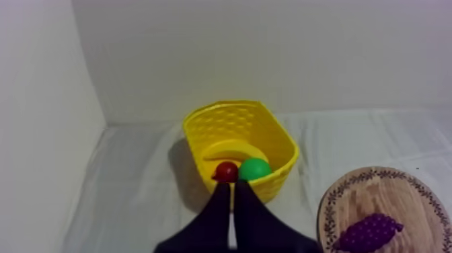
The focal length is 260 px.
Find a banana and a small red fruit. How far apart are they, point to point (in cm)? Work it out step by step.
Banana: pixel (232, 148), depth ≈ 61.4 cm
Small red fruit: pixel (226, 171), depth ≈ 52.3 cm
Offset across the image ≈ 4.4 cm
Depth offset = 61.4 − 52.3 = 9.1 cm
Distance = √(offset across the image² + depth offset²) = √(4.4² + 9.1²) = 10.1 cm
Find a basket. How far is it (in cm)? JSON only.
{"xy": [229, 124], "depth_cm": 62.9}
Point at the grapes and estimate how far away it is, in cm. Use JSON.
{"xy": [368, 232], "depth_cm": 40.2}
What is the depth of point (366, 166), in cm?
54.5
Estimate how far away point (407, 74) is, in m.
0.646
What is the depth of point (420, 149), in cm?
56.0
